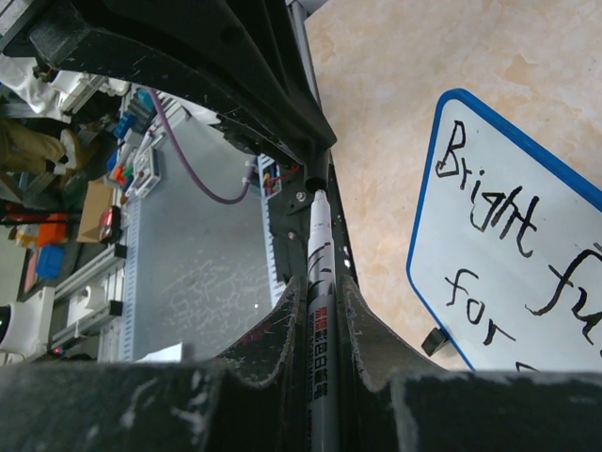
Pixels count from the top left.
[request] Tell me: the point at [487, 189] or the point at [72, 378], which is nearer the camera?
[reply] point at [72, 378]
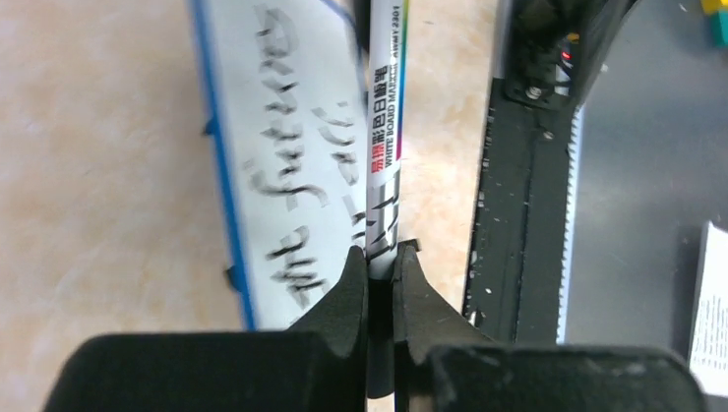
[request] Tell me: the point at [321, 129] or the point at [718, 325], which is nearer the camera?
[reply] point at [321, 129]
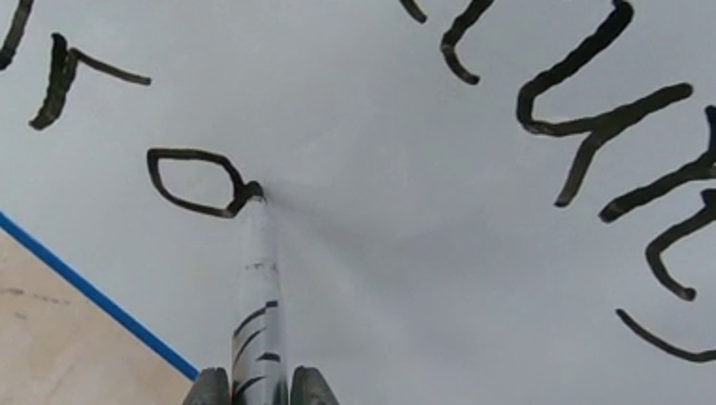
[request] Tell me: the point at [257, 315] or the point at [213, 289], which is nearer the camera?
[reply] point at [257, 315]
